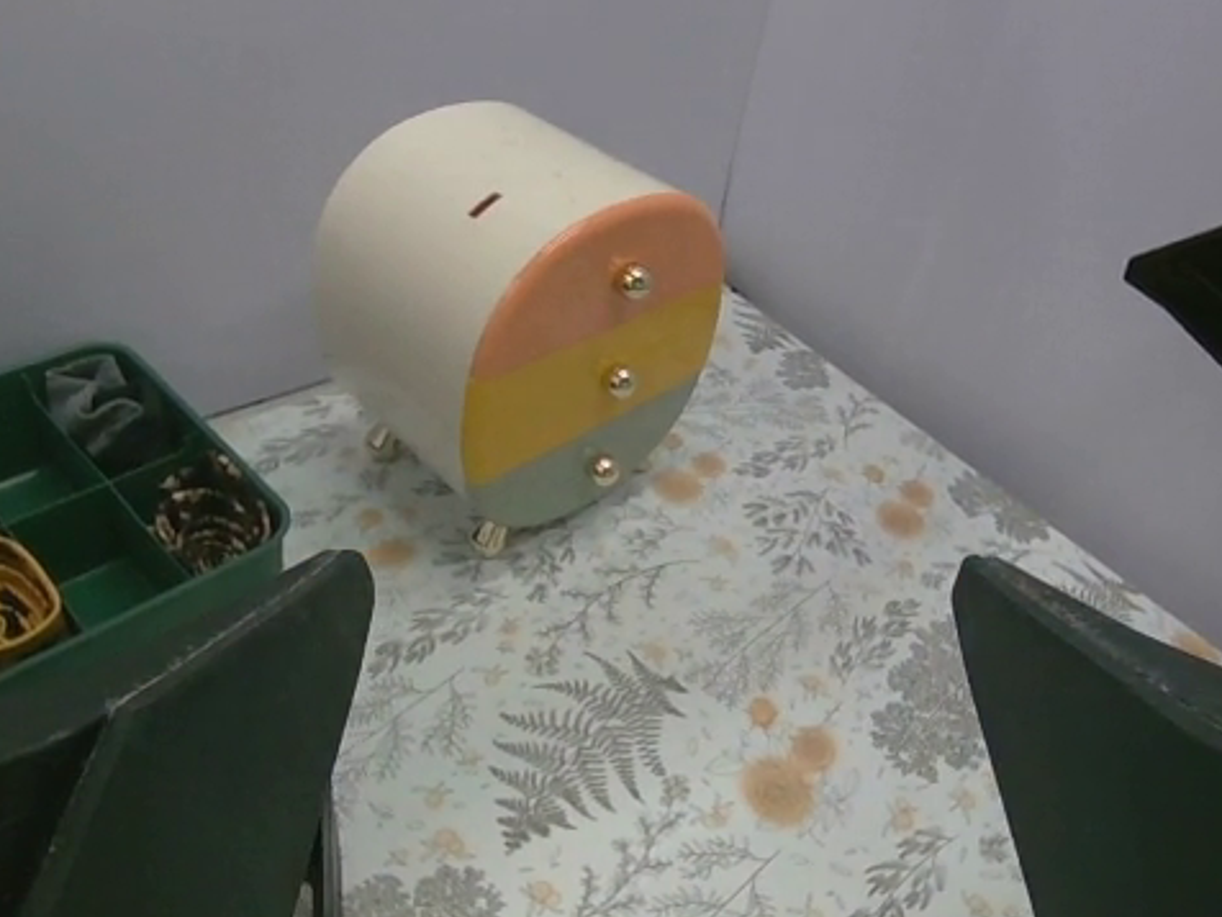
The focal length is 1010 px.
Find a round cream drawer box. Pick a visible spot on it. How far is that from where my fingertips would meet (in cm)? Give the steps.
Where the fingertips would meet: at (661, 578), depth ≈ 14.9 cm
Round cream drawer box: at (524, 304), depth ≈ 55.6 cm
Ahead = object depth - fingertip depth = 55.6 - 14.9 = 40.7 cm
Right of the fingertips ≈ -7.9 cm
Down from the fingertips ≈ -10.2 cm
Distance = √(ahead² + right² + down²) = √(40.7² + (-7.9)² + (-10.2)²) = 42.7 cm
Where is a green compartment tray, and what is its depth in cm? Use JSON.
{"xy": [124, 579], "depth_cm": 62.6}
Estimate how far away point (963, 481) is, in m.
0.860
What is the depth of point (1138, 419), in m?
0.794
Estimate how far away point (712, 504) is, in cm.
78.5
